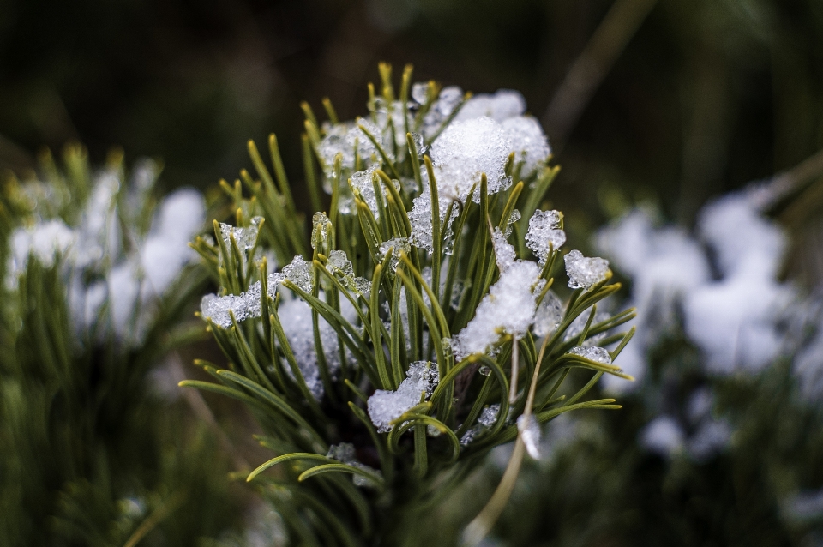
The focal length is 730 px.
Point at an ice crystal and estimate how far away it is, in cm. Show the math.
Position in the image: (254, 295)
Opposite edges: (203, 318), (310, 268)
Size in pixels = √((310 − 203)² + (318 − 268)²) = 118 px
Physical size ≈ 2.1 cm
Depth = focal length × physical size / size in pixels = 730 × 2.1 / 118 = 13.0 cm
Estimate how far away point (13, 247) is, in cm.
17.8
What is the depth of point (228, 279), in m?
0.132
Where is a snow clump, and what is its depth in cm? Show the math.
Position in the image: (403, 395)
Opposite edges: (371, 422), (436, 366)
Size in pixels = √((436 − 371)² + (422 − 366)²) = 86 px
Physical size ≈ 1.5 cm
Depth = focal length × physical size / size in pixels = 730 × 1.5 / 86 = 12.7 cm
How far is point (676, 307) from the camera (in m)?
0.197
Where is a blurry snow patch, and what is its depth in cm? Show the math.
Position in the image: (37, 247)
Opposite edges: (6, 268), (68, 226)
Size in pixels = √((68 − 6)² + (268 − 226)²) = 75 px
Physical size ≈ 1.8 cm
Depth = focal length × physical size / size in pixels = 730 × 1.8 / 75 = 17.5 cm
